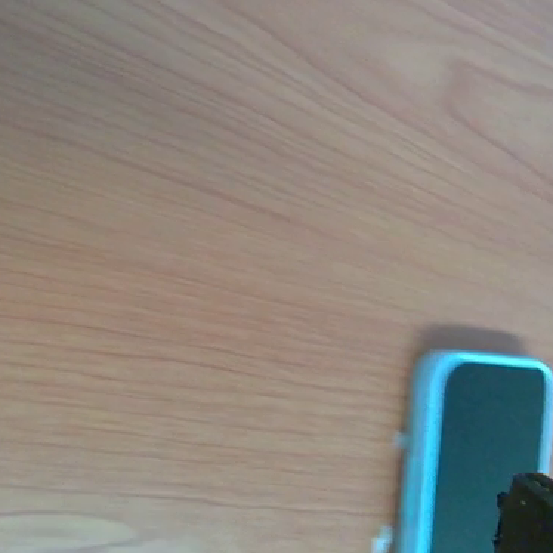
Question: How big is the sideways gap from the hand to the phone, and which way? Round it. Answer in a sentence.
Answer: The TCP must translate sideways to align with the phone, by 10 cm right.

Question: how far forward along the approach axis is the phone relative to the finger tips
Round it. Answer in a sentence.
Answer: The fingertips would draw even with the phone after a forward move of 12 cm.

